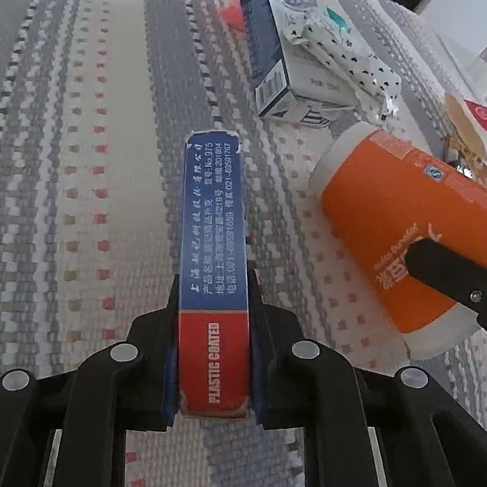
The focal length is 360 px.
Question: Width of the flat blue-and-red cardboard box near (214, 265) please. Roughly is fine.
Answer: about 0.02 meters

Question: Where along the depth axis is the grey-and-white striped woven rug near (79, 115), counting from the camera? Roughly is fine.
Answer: about 0.17 meters

